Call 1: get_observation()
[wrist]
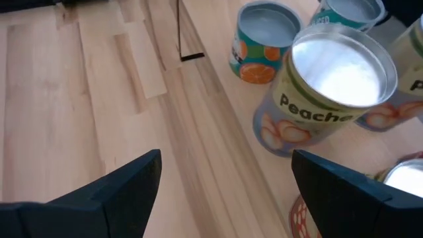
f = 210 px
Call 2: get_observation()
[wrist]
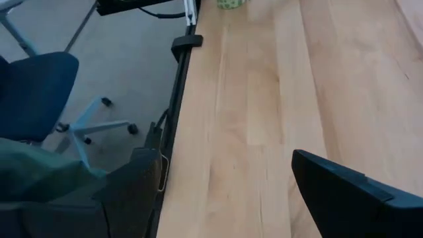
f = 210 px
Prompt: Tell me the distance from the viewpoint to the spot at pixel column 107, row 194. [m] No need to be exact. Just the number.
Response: 0.06

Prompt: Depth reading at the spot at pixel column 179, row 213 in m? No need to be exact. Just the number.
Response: 0.25

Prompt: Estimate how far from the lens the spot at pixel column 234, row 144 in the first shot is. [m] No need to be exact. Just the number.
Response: 0.37

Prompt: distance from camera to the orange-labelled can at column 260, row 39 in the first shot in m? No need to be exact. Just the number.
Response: 0.20

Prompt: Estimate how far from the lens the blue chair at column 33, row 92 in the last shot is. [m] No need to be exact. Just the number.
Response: 0.96

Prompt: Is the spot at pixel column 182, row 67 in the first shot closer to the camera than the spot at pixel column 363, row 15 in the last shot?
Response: No.

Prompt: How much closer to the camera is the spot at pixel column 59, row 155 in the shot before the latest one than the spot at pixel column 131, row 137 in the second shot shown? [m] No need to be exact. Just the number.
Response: 1.01

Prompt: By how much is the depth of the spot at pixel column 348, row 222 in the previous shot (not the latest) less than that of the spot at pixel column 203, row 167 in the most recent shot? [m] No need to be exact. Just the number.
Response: 0.20

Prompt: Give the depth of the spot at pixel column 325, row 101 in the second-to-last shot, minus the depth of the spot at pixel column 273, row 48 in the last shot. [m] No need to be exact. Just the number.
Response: -0.22

